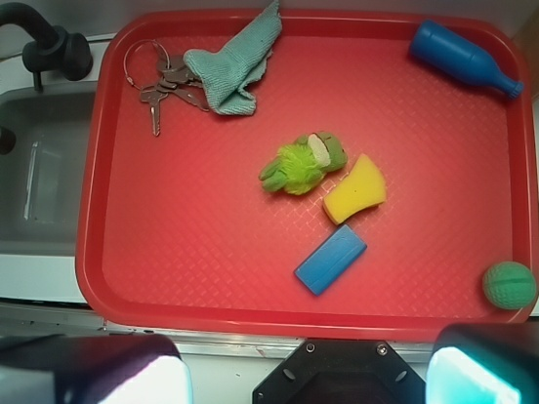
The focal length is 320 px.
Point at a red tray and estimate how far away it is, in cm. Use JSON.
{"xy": [118, 282], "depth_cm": 29.7}
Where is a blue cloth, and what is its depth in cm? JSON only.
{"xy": [232, 60], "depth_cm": 29.6}
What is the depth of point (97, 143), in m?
0.295
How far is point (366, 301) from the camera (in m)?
0.289
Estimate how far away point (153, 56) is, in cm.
31.8
